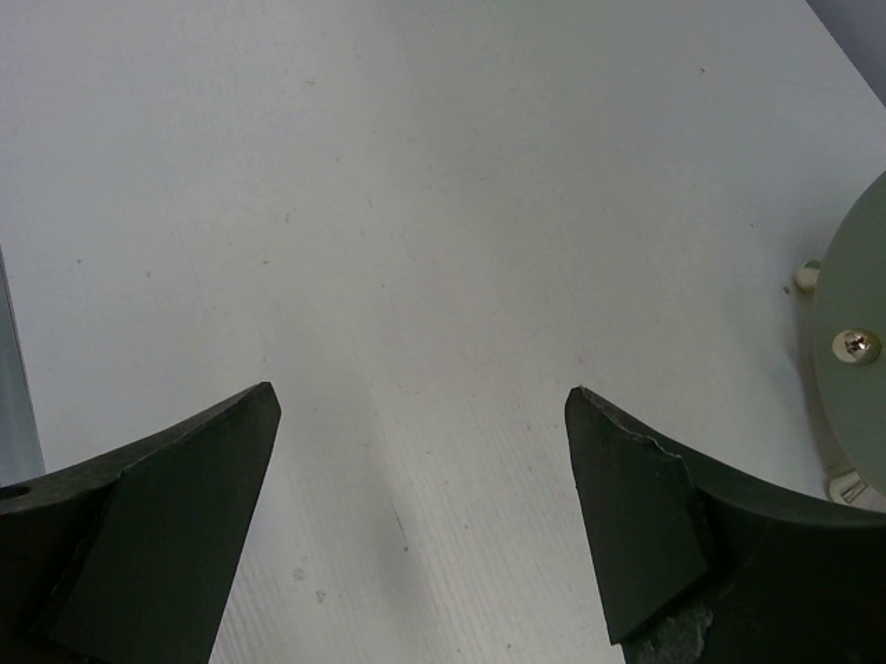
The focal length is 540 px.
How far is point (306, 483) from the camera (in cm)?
28.5
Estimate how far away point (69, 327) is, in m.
0.29
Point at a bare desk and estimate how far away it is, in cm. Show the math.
Location: (417, 277)
Opposite edges: (20, 332), (798, 332)
Span in pixels = 798 - 20 = 778 px
Physical span ≈ 49.0 cm
Distance from the camera = focal length × physical span / span in pixels = 540 × 49.0 / 778 = 34.0 cm
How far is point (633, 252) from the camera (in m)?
0.38
